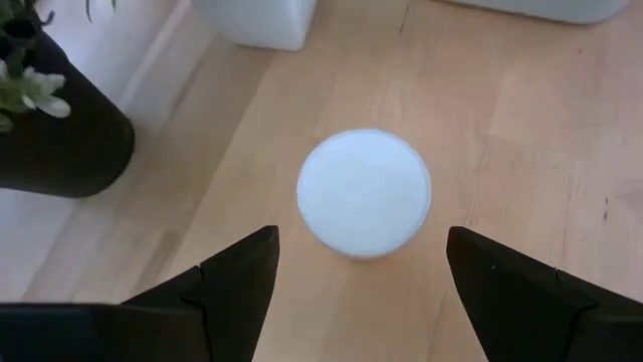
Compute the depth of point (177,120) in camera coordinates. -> about 19.1 cm
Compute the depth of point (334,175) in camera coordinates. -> about 9.0 cm
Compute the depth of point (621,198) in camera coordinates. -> about 14.2 cm
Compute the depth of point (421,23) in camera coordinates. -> about 18.7 cm
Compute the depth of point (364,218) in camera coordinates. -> about 8.6 cm
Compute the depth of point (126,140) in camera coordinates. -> about 18.1 cm
